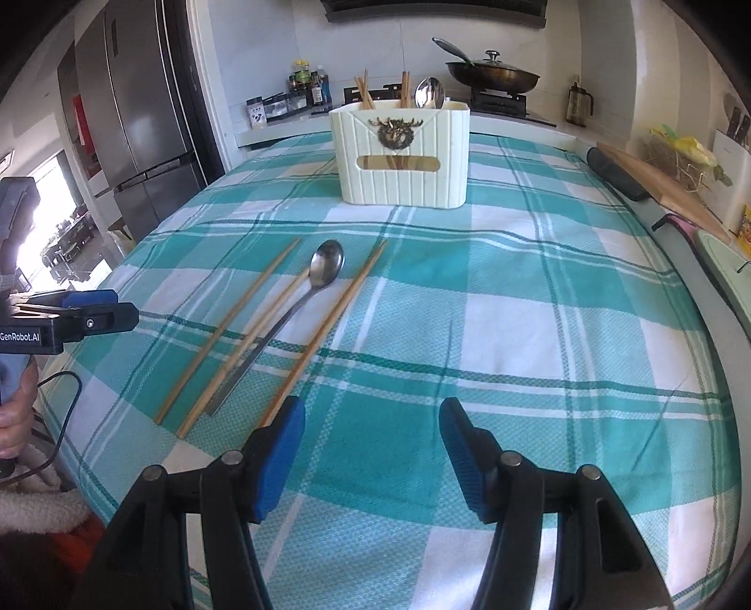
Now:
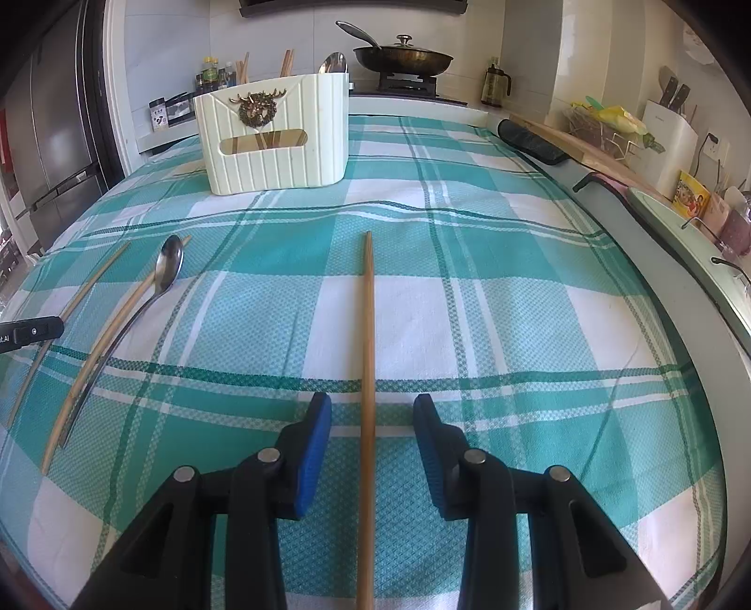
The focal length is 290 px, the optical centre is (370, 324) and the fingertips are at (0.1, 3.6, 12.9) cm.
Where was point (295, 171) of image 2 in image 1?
[426, 192]
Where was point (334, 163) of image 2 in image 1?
[459, 189]
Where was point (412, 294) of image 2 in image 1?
[532, 315]
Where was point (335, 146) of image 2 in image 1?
[462, 175]
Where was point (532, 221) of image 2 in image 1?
[618, 258]
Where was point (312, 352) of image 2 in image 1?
[466, 351]
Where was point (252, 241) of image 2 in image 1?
[400, 254]
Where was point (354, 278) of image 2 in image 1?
[491, 297]
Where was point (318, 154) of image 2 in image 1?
[448, 181]
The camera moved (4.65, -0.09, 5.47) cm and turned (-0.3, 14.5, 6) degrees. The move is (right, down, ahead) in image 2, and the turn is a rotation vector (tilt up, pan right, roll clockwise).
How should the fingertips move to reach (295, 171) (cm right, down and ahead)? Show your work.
Same point in image 1: (426, 192)
Lens distortion: too large to triangulate
Depth ≈ 25.8 cm
Right of the camera ≈ -7.7 cm
Down from the camera ≈ -15.7 cm
From the fingertips = (right, down, depth) - fingertips = (-7.7, -15.7, 25.8) - (0.1, 3.6, 12.9) = (-7.8, -19.3, 12.9) cm
Is that point where the fingertips would close? no
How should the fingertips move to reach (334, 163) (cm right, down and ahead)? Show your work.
Same point in image 1: (459, 189)
Lens distortion: too large to triangulate
Depth ≈ 26.3 cm
Right of the camera ≈ -3.8 cm
Down from the camera ≈ -16.6 cm
From the fingertips = (right, down, depth) - fingertips = (-3.8, -16.6, 26.3) - (0.1, 3.6, 12.9) = (-3.9, -20.2, 13.4) cm
Is that point where the fingertips would close? no
